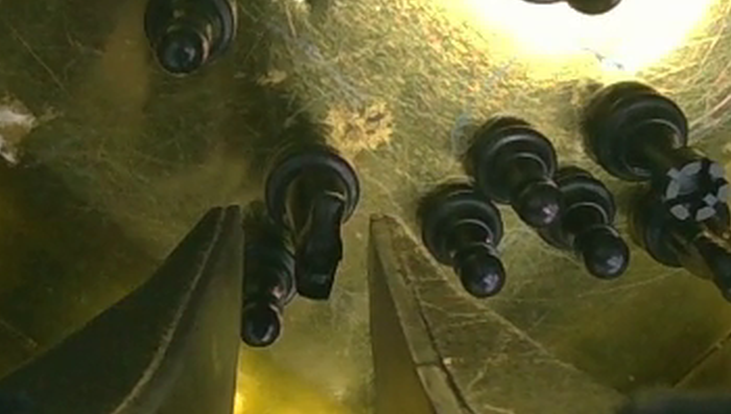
**Question:** Looking at this photo, would you say point x=349, y=5 is nearer to the camera than point x=207, y=410? Answer yes or no.
**Answer:** no

**Question:** Estimate the true distance between point x=207, y=410 and point x=452, y=21. In inches, please.
**Answer:** 3.5 inches

**Question:** Which is closer: point x=287, y=80, point x=694, y=371?
**Answer:** point x=287, y=80

**Question:** What's the z-distance of point x=443, y=214 from the camera? In inches, please.
**Answer:** 6.9 inches

**Question:** What distance separates point x=443, y=214 from point x=692, y=182? In inches, please.
**Answer:** 1.8 inches

